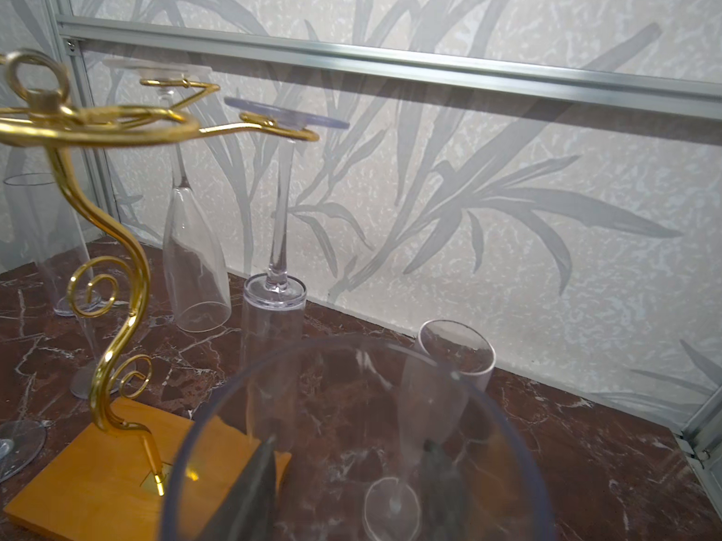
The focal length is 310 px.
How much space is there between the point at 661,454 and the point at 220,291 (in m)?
0.590

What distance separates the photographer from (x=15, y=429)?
12.71 inches

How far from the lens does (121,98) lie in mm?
614

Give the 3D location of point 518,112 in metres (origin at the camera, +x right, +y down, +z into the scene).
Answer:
(0.206, -0.195, 0.427)

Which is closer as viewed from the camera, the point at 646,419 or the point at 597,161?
the point at 597,161

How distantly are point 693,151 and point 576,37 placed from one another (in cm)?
18.5

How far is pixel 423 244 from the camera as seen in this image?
539 mm

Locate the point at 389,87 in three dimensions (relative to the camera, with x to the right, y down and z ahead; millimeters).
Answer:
(40, -250, 462)

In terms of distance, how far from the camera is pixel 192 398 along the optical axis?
0.393 m

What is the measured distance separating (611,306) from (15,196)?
0.733 meters

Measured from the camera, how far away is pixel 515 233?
48.8cm

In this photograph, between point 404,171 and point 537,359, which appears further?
point 537,359

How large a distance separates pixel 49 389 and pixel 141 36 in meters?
0.543

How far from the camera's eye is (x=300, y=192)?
1.887ft

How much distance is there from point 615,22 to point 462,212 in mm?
252

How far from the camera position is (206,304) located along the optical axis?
0.293 metres

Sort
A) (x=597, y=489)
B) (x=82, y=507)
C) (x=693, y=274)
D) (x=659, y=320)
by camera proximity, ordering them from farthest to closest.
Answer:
1. (x=659, y=320)
2. (x=693, y=274)
3. (x=597, y=489)
4. (x=82, y=507)

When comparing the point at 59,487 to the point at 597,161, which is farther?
the point at 597,161

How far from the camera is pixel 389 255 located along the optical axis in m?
0.566

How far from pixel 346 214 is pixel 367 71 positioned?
212 millimetres

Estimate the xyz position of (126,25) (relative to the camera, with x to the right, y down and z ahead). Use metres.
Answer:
(-0.411, -0.402, 0.527)

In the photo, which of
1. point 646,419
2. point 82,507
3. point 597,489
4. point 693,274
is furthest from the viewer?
point 646,419

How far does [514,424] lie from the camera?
438 mm
